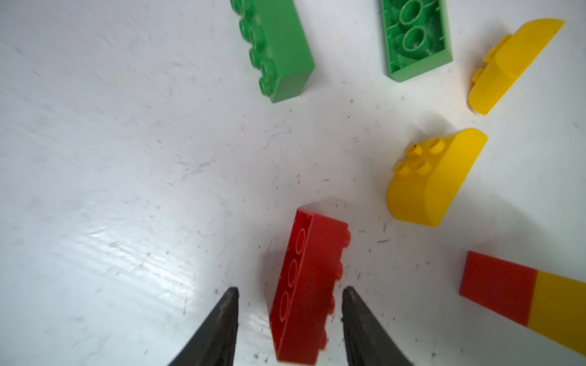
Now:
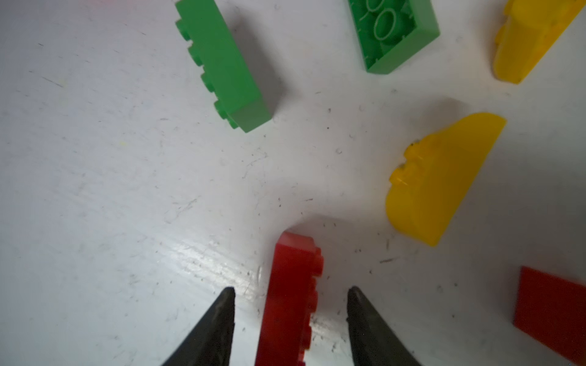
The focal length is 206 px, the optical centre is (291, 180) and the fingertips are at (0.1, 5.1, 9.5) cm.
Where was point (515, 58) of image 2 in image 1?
[489, 95]
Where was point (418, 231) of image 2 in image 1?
[427, 214]
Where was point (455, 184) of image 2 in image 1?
[455, 180]
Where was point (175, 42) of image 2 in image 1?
out of view
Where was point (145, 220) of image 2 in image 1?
[139, 178]
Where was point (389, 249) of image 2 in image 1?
[385, 231]
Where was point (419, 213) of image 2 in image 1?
[429, 200]
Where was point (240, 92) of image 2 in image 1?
[295, 57]
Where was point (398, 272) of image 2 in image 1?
[390, 251]
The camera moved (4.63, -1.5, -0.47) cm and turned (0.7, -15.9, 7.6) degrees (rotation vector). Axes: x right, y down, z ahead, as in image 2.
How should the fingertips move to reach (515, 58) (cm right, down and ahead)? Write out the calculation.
Match in image 1: (489, 95)
Lens distortion: small
Corrected for the turn = (489, 95) rotated by (-0.7, 15.9, -7.6) degrees = (620, 23)
Shift in x = 620 - 515 = 105 px
Pixels from centre = 620 - 291 = 329 px
Depth = (focal length · move right - pixels from centre · move ahead) / shift = (206 · 4.63 - 329 · (-0.47)) / 105 = (953.78 - (-154.63)) / 105 = 1108.41 / 105 = 10.6 cm
Right of the camera ≈ 11.6 cm
Down from the camera ≈ -5.9 cm
From the fingertips = (right, down, depth) - fingertips = (11.6, -5.9, 10.6) - (0.1, 5.1, 9.5) = (11.5, -11.0, 1.1) cm
Between the fingers? no
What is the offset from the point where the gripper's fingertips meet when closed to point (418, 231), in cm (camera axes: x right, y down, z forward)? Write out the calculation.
Match in image 1: (427, 214)
Lens distortion: small
Corrected for the turn = (427, 214) rotated by (-0.7, 15.9, -7.6) degrees = (536, 199)
Shift in x = 536 - 418 = 118 px
Pixels from centre = 536 - 291 = 245 px
Depth = (focal length · move right - pixels from centre · move ahead) / shift = (206 · 4.63 - 245 · (-0.47)) / 118 = (953.78 - (-115.15)) / 118 = 1068.93 / 118 = 9.1 cm
Right of the camera = (x - centre x) · depth / focal length = (418 - 291) · 9.1 / 206 = 5.6 cm
Down from the camera = (y - centre y) · depth / focal length = (231 - 180) · 9.1 / 206 = 2.3 cm
From the fingertips = (right, down, depth) - fingertips = (5.6, 2.3, 9.1) - (0.1, 5.1, 9.5) = (5.5, -2.8, -0.4) cm
Between the fingers? no
